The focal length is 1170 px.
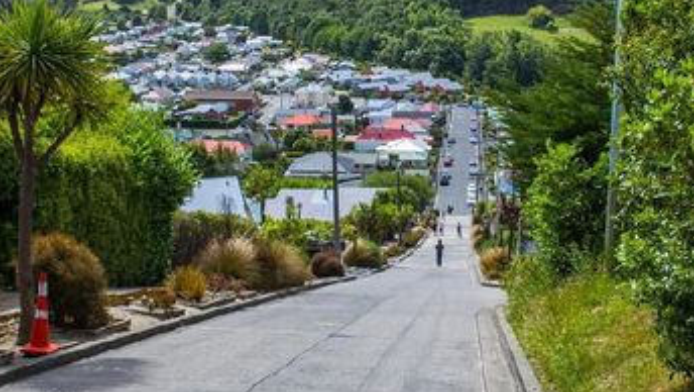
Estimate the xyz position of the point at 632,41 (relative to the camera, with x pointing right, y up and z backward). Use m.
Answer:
(2.96, 1.60, -11.99)

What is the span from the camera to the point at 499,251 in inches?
1995

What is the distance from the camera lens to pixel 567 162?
21657 millimetres

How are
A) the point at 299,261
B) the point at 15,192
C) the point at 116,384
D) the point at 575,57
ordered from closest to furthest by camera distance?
1. the point at 116,384
2. the point at 15,192
3. the point at 575,57
4. the point at 299,261

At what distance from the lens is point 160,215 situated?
27.8 metres

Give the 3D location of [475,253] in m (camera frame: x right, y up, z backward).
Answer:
(8.23, -3.69, -74.48)

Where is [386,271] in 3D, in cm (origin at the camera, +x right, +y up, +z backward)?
(192, -368, -5663)

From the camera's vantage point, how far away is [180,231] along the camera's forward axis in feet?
109

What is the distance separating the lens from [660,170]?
995cm

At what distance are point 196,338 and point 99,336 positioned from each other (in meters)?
1.75

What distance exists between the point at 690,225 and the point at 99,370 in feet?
21.8

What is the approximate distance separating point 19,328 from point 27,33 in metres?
3.27

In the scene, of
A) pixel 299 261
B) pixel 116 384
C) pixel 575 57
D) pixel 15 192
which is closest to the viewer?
pixel 116 384

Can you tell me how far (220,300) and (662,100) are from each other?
1449 centimetres

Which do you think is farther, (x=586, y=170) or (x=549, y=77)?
(x=549, y=77)

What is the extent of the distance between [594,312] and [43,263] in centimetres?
696

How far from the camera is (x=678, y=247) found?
349 inches

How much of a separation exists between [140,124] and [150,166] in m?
1.52

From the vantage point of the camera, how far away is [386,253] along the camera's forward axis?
6960 cm

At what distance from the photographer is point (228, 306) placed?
22597 mm

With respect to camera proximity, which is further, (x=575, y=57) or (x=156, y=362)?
(x=575, y=57)

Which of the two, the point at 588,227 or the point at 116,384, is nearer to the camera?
the point at 116,384

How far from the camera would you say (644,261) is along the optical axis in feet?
30.3
